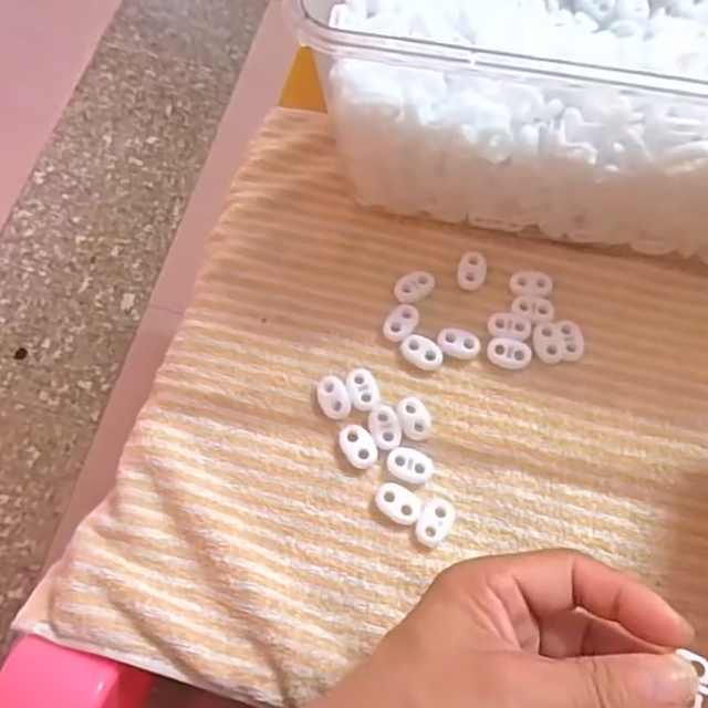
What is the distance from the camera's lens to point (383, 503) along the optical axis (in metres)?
0.31

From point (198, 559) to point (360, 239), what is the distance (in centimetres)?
19.1

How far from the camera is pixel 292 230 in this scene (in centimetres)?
37.7

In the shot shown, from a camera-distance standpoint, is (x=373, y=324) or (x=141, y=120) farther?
(x=141, y=120)

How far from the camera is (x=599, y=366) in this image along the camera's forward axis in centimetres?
34.7

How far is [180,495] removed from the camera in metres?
0.31

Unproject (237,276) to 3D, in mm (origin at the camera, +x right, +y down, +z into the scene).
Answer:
(-65, -43, 366)

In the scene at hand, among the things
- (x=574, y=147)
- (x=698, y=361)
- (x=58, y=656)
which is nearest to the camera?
(x=574, y=147)

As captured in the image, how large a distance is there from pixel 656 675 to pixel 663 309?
204 millimetres

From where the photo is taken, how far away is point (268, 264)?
36.9 centimetres

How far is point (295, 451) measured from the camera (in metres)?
0.33

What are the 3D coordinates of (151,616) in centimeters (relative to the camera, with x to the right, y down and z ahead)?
(-9.0, 11.7, 29.4)

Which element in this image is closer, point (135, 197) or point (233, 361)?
point (233, 361)

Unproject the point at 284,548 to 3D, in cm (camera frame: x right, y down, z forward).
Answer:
(-3.2, 9.1, 31.0)

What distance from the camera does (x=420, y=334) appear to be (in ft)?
1.13

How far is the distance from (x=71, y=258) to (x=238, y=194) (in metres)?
0.67

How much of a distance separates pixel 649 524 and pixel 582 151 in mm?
176

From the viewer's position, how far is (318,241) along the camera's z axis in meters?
0.38

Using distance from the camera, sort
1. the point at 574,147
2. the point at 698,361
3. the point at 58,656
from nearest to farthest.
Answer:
the point at 574,147 → the point at 58,656 → the point at 698,361

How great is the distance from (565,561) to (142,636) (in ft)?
0.61

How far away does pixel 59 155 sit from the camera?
3.347 feet

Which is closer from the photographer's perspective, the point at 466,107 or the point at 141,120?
the point at 466,107

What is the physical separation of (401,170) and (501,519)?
0.18 metres
